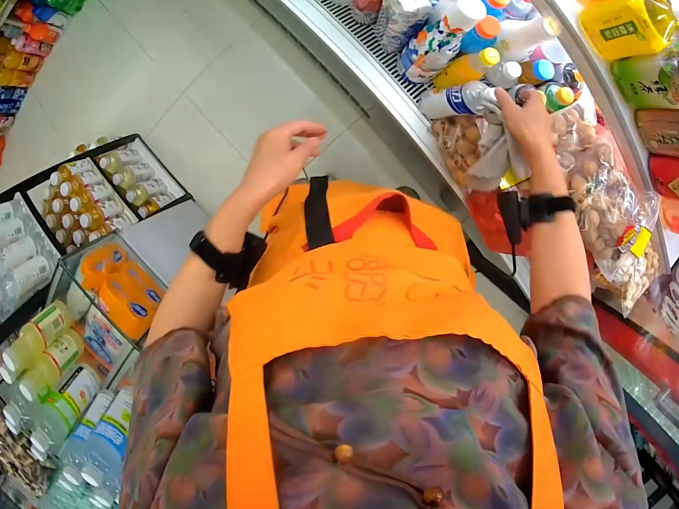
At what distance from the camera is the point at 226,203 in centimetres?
34.9

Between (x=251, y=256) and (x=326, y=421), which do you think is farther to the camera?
(x=251, y=256)

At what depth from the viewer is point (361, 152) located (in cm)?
114.1

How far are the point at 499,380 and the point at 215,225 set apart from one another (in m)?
0.31

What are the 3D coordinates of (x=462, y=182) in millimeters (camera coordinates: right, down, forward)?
(245, -145, 616)

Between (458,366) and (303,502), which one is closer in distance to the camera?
(303,502)

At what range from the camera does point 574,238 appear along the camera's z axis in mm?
304

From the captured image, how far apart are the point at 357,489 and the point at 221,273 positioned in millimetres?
277

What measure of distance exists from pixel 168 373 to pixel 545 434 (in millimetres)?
298

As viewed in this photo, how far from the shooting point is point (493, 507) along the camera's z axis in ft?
0.37

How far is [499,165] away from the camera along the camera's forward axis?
0.43 m

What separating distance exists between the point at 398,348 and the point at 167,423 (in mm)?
169

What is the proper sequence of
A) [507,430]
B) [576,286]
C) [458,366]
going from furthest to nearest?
[576,286], [458,366], [507,430]

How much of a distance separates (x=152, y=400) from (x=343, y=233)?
27.2 centimetres

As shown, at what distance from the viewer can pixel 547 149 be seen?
1.082 feet

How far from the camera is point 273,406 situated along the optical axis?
0.574 feet

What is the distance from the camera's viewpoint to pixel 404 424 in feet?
0.47

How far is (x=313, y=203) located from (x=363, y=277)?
0.614ft

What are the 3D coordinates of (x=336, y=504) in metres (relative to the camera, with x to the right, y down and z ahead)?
(-0.005, 0.117, 0.122)

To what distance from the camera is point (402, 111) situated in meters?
0.62

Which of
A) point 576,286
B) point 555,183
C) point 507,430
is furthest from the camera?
point 555,183

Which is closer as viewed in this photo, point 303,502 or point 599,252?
point 303,502

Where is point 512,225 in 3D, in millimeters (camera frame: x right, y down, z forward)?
(217, -37, 374)
